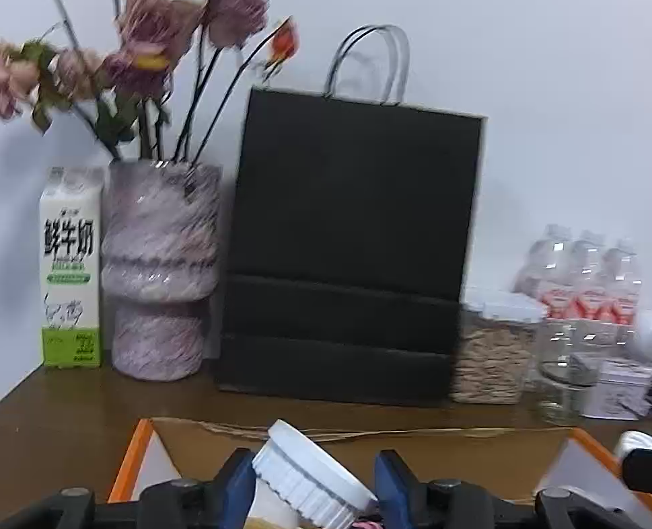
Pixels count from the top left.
Less than 0.088 metres between the lens and the tilted white ribbed lid at column 310, row 480? Return a boolean.
=> false
Of the two, point column 400, row 451 and point column 613, row 159, which is closest to the camera?
=> Between point column 400, row 451 and point column 613, row 159, the one more in the foreground is point column 400, row 451.
How far away does point column 136, row 128 sit from the point where this was shot? Report lengths in meters. No need to be exact.
=> The depth at point column 136, row 128 is 0.49 metres.
I need to know: is point column 42, row 315 over 1 metre from the camera? Return a boolean.
=> false
